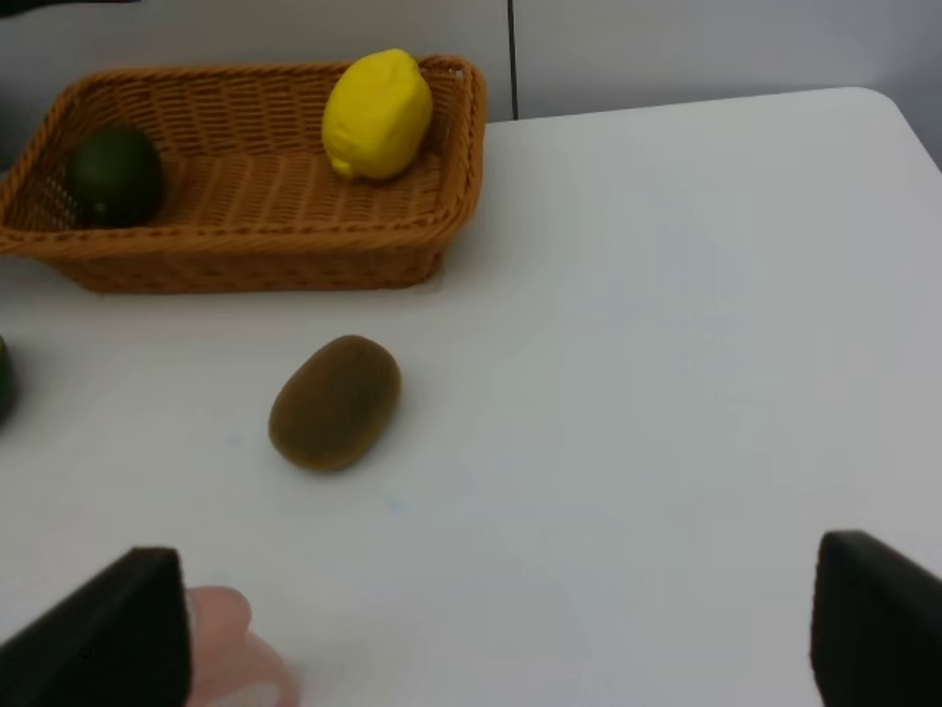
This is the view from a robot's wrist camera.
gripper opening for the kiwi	7.8 centimetres
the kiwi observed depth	45.5 centimetres
